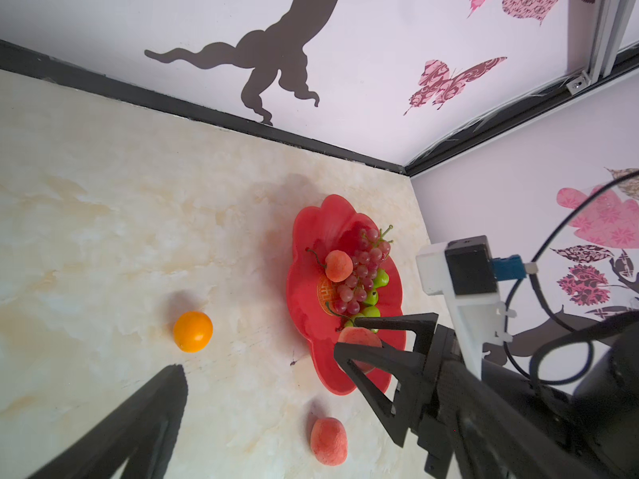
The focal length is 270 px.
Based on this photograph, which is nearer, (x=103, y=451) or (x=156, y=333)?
(x=103, y=451)

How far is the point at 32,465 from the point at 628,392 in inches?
13.06

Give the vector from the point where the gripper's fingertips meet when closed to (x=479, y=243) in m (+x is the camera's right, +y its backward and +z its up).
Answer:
(0.109, -0.084, 0.044)

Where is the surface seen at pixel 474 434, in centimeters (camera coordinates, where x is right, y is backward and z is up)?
(4.5, -8.2, -5.3)

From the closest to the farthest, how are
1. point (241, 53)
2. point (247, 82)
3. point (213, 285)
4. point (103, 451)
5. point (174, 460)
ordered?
point (103, 451)
point (174, 460)
point (213, 285)
point (241, 53)
point (247, 82)

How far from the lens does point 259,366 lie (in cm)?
29.6

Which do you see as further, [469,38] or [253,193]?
[469,38]

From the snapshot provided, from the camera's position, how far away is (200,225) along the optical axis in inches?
11.30

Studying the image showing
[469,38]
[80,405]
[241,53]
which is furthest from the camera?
[469,38]

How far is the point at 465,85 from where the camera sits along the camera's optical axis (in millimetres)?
546

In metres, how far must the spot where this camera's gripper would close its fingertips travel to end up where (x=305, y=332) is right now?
0.232

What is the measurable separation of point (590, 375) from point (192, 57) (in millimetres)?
421

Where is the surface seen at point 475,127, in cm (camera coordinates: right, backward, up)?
(42.1, -73.0, 28.4)

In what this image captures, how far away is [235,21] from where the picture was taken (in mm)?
275

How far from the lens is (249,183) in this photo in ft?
1.154

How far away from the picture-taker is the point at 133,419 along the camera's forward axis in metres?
0.071

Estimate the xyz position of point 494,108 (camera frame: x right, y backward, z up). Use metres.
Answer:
(0.445, -0.685, 0.313)

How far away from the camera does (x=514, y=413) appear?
7.1 cm

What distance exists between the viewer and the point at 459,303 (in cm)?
18.8

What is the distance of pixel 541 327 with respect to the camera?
68.4 centimetres

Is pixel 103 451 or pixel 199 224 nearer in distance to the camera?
pixel 103 451

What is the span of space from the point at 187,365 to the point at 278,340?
0.343 feet

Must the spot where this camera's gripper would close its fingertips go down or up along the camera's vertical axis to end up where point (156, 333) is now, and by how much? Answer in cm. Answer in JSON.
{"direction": "down", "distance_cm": 3.0}

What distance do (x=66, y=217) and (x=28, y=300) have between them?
61 millimetres

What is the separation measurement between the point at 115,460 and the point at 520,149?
87.3 cm

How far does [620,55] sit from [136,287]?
0.925 meters

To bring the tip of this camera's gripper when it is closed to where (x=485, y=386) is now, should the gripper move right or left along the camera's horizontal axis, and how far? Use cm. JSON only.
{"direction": "right", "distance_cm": 5.2}
